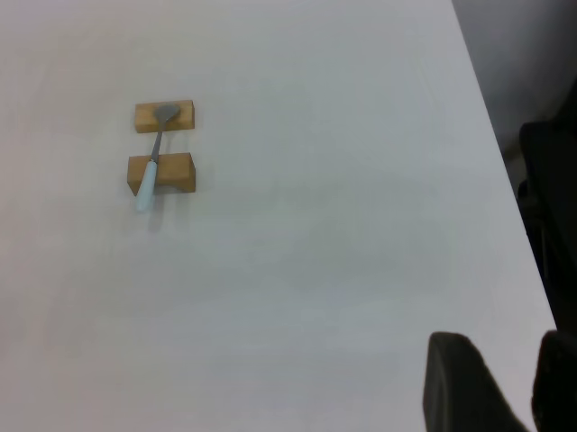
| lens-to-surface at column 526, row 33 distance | 0.857 m |
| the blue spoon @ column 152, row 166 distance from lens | 0.524 m |
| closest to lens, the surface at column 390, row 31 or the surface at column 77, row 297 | the surface at column 77, row 297 |
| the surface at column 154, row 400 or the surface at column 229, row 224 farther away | the surface at column 229, row 224 |
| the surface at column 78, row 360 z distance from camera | 0.469 m |
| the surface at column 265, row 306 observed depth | 0.489 m |
